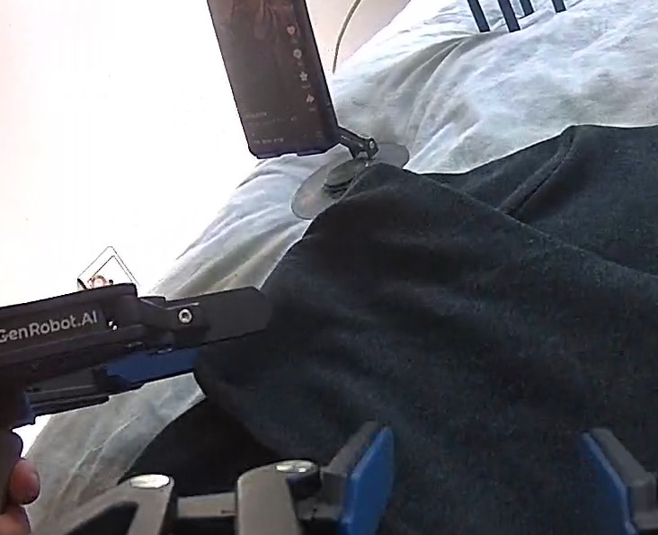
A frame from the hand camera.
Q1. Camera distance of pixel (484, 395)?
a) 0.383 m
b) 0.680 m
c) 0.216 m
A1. c

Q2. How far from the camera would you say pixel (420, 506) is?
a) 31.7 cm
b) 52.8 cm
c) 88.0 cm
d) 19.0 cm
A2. d

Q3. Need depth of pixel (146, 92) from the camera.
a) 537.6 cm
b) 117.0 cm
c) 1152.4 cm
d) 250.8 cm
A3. b

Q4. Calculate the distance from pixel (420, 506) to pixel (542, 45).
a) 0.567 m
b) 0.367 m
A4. b

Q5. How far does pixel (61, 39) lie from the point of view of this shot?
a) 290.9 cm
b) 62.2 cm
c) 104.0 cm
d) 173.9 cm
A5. c

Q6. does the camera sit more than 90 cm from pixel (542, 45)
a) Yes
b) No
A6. b

